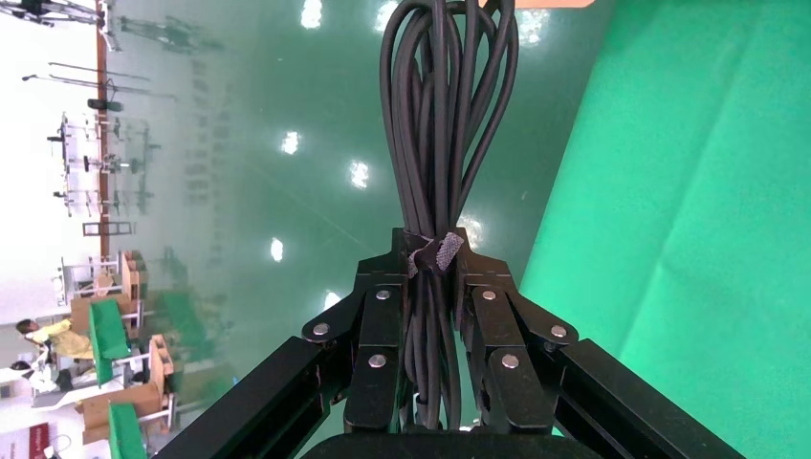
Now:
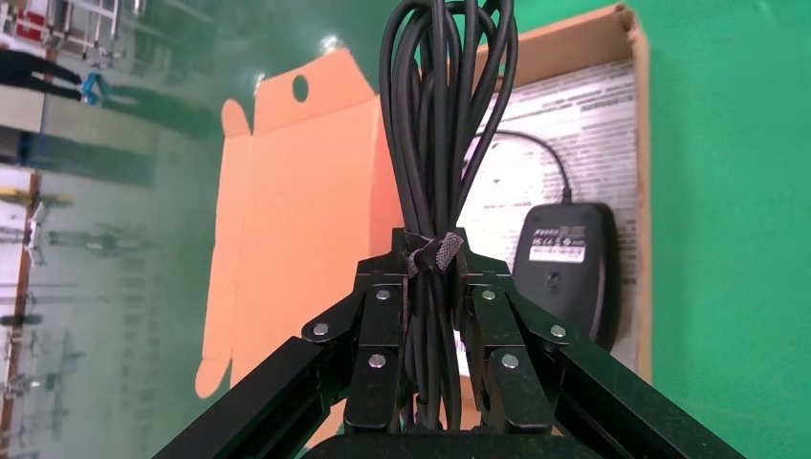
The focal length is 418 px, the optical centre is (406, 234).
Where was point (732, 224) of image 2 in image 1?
out of view
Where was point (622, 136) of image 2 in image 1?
out of view
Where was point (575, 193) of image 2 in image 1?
out of view
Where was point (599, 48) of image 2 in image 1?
out of view
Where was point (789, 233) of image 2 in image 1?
out of view
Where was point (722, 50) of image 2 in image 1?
out of view
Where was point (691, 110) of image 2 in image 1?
out of view
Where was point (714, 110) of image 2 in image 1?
out of view
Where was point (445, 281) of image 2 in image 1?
moved
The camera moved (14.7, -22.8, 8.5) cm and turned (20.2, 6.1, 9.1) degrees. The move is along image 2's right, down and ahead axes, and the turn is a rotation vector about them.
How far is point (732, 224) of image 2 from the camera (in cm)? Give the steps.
Same point in image 1: out of view, so can't triangulate
Depth by eye: about 20.1 cm
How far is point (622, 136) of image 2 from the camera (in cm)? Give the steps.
Same point in image 1: out of view, so can't triangulate
Depth by eye: about 23.5 cm
